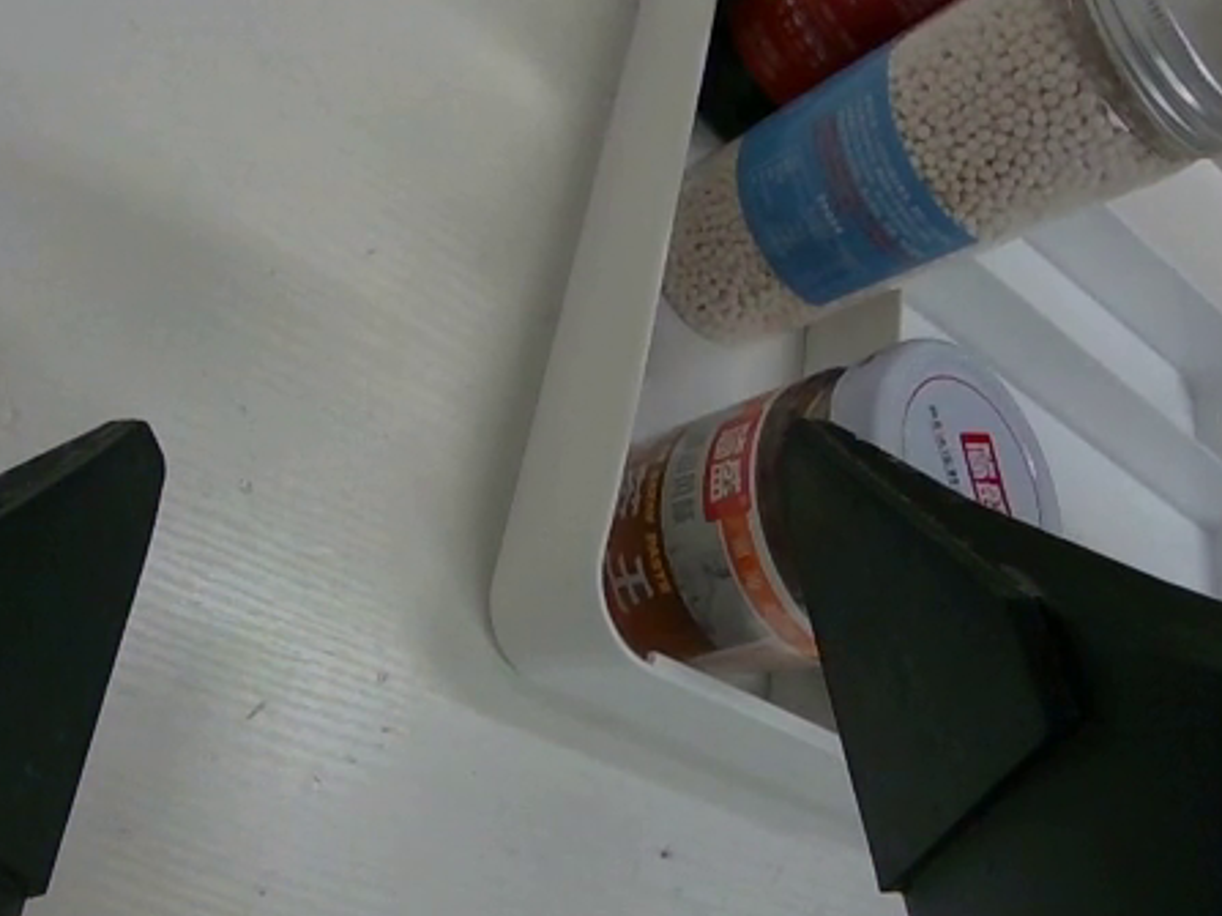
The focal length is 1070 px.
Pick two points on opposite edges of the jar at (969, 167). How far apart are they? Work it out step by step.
True size ≈ 5.5 cm
Opposite edges: (902, 39), (1008, 240)
Apparent size = √((1008 − 902)² + (240 − 39)²) = 227 px
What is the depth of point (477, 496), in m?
0.26
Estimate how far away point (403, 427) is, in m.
0.25
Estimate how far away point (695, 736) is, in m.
0.25
